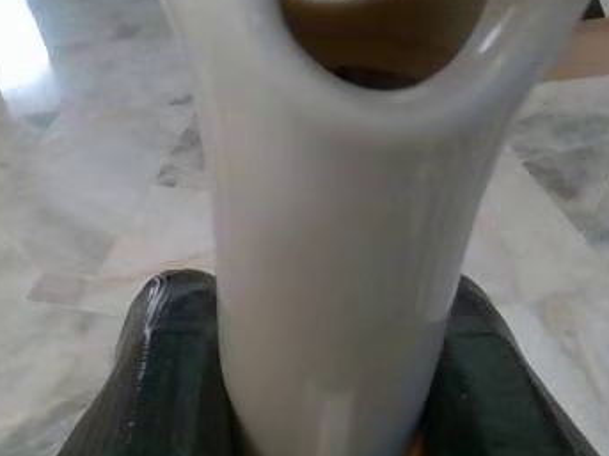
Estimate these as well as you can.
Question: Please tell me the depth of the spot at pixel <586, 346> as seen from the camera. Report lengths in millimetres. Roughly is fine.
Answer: Depth: 997 millimeters.

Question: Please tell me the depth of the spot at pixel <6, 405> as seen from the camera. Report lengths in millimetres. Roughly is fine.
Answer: Depth: 983 millimeters.

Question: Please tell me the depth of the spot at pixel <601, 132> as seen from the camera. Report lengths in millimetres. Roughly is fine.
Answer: Depth: 1330 millimeters.

